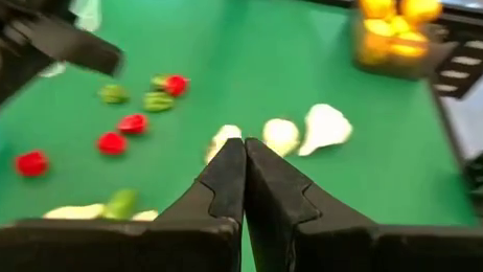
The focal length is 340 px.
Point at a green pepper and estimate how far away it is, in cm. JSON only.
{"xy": [159, 100], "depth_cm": 48.5}
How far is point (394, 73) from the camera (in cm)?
58.5
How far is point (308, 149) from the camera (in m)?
0.449
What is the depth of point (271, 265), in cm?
7.1
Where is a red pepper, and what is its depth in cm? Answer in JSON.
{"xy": [133, 125], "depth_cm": 44.6}
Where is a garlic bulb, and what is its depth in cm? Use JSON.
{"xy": [279, 132], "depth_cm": 43.6}
